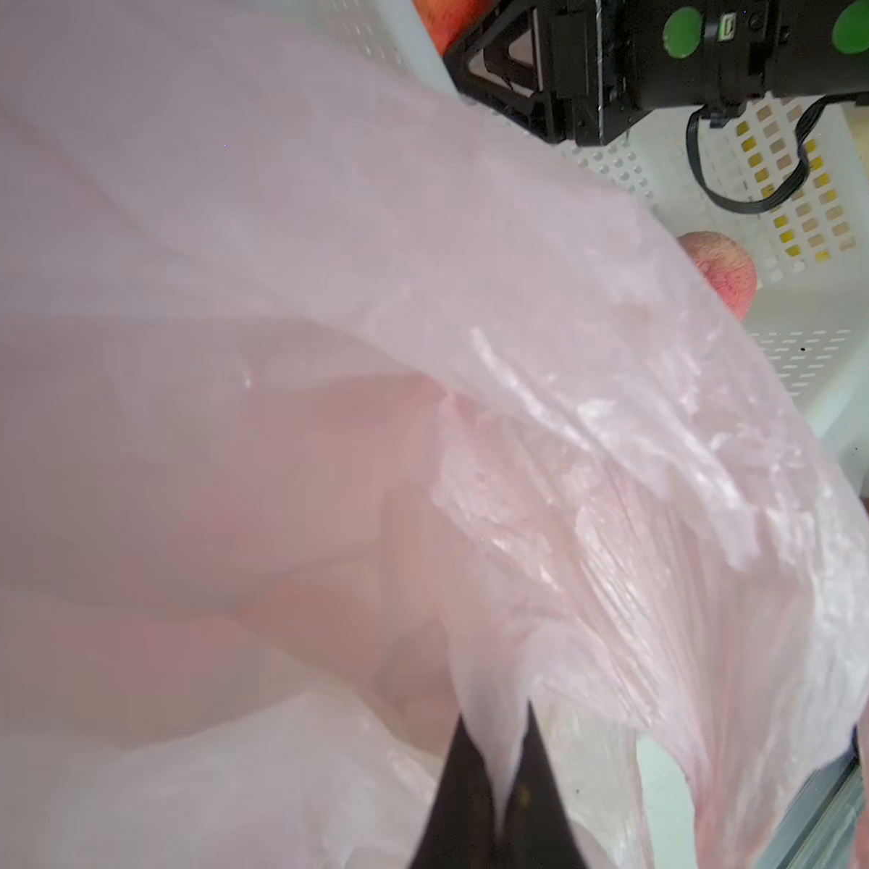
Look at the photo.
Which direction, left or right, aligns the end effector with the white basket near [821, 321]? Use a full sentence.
The lateral correction needed for the white basket near [821, 321] is to the right.
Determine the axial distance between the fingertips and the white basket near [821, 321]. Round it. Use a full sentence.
Depth-wise, along the approach, the white basket near [821, 321] lies in front of the fingers by 25 cm.
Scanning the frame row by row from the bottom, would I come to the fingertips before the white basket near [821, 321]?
Yes.
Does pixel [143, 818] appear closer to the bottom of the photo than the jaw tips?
Yes.
